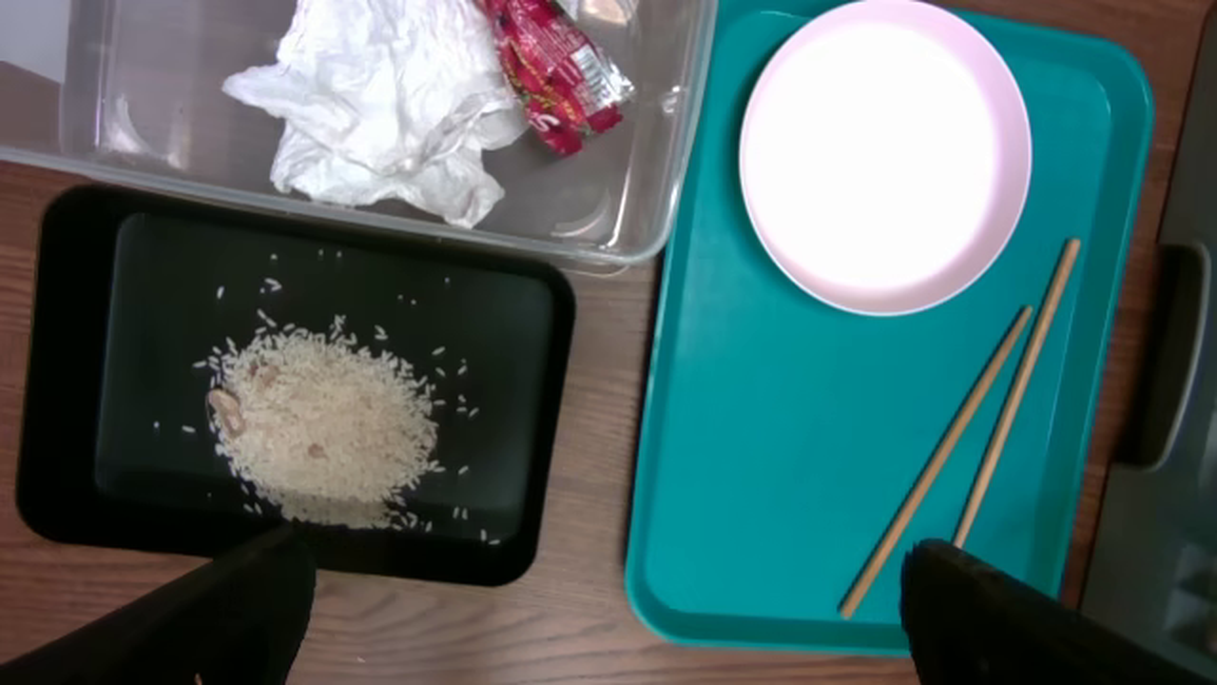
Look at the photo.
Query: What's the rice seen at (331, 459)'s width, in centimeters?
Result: 11.2 centimeters
